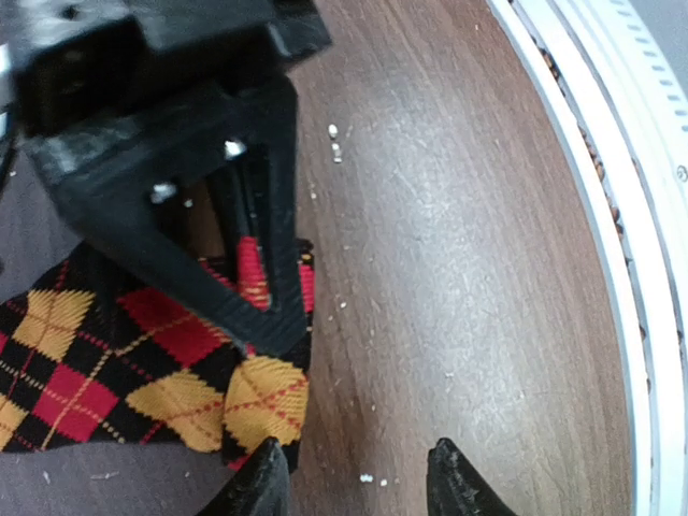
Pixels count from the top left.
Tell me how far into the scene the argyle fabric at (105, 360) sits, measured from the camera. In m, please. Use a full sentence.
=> The argyle fabric at (105, 360) appears at a camera distance of 0.121 m.
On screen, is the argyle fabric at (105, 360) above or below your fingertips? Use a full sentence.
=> In the image, the argyle fabric at (105, 360) is above the fingertips.
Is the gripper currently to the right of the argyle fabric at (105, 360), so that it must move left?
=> yes
